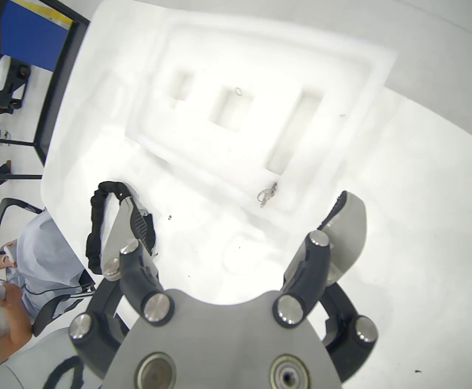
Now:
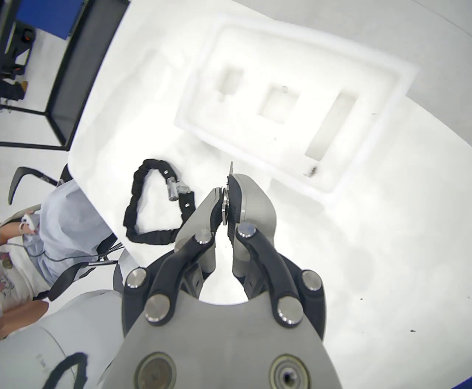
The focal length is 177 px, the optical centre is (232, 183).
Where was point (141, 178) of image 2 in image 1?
[99, 203]
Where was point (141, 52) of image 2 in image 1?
[97, 73]
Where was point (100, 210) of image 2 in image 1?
[68, 239]
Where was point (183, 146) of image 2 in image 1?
[138, 164]
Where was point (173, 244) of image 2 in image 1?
hidden
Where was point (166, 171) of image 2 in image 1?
[121, 194]
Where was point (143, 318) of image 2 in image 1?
on the gripper
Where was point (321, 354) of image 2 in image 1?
on the gripper
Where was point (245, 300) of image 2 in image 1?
hidden
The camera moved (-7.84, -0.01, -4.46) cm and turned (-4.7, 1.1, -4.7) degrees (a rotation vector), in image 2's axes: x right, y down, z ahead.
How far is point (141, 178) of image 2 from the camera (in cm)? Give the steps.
Same point in image 1: (99, 203)
Lens distortion: too large to triangulate
Depth: about 39.8 cm
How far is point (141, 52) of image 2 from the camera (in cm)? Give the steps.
Same point in image 1: (97, 73)
Lens distortion: too large to triangulate
Depth: about 39.8 cm
